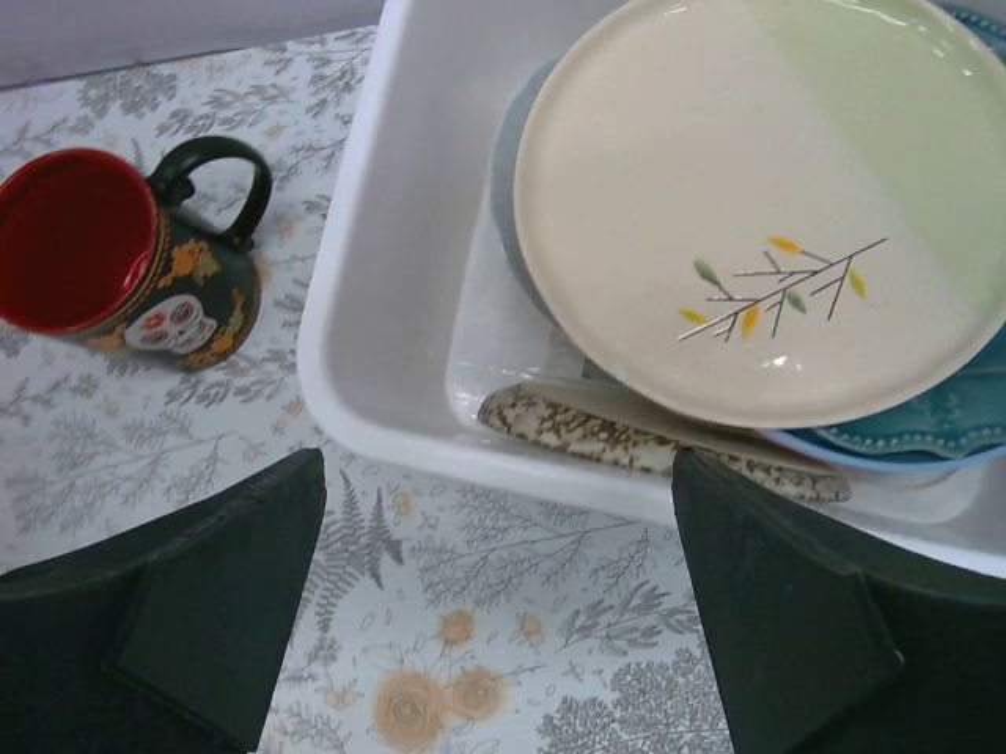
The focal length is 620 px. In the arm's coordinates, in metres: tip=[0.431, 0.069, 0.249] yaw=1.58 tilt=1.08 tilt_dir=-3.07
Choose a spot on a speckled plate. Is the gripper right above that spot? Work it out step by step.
Speckled plate: at (605, 424)
Going straight down, the gripper lands at: (523, 477)
Offset right in the image: about 0.029 m
Offset up in the image: about 0.023 m
Image right, in the arm's axes = (cos(yaw), sin(yaw)) = (cos(1.58), sin(1.58)) = (-0.009, 1.000)
Image up, in the arm's axes = (-sin(yaw), cos(yaw)) = (-1.000, -0.009)
Move = offset right * image right + offset up * image up = 0.029 * (-0.009, 1.000) + 0.023 * (-1.000, -0.009) = (-0.023, 0.029) m
New position = tip + move = (0.431, 0.069) + (-0.023, 0.029) = (0.408, 0.098) m
Distance to move = sqrt((-0.023)^2 + 0.029^2) = 0.037 m
Lined up (within 0.02 m)? 0.037 >= 0.02, so no
